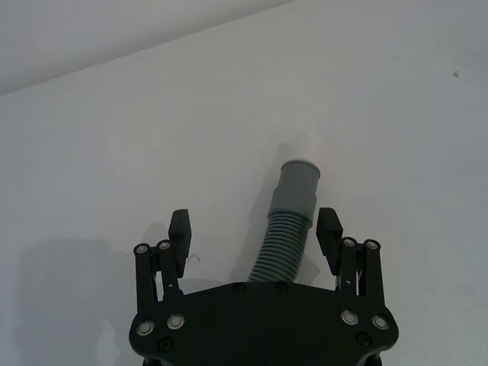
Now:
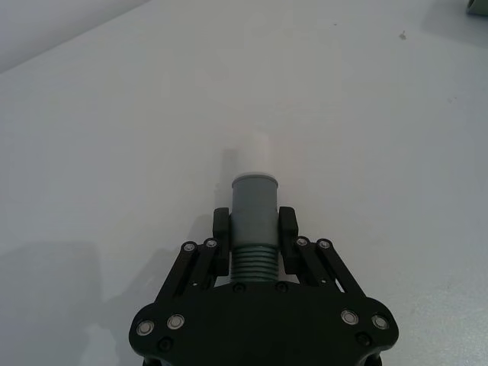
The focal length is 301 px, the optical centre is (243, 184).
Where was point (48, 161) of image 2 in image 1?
[135, 137]
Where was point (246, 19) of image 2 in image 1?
[316, 47]
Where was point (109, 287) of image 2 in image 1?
hidden
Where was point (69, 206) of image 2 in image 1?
[146, 173]
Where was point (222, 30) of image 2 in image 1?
[293, 54]
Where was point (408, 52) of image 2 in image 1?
[461, 91]
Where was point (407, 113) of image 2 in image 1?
[451, 142]
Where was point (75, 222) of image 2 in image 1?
[149, 186]
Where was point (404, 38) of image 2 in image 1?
[459, 79]
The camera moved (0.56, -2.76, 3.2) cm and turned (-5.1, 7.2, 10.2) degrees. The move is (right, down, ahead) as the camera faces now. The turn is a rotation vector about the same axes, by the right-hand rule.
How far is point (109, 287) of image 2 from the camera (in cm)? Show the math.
In image 1: hidden, so can't triangulate
Depth ≈ 17.1 cm
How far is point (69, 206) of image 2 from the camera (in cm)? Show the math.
In image 1: (146, 173)
Lens distortion: small
With the camera's turn undone = (146, 173) rotated by (5.1, -7.2, -10.2) degrees = (99, 167)
Disparity in y = 167 - 206 = -39 px
Pixels from centre = 167 - 184 = -17 px
Depth = (focal length * move down - pixels from centre * move ahead) / disparity = (301 * (-2.76) - (-17) * 3.2) / (-39) = (-830.76 - (-54.4)) / (-39) = -776.36 / (-39) = 19.9 cm
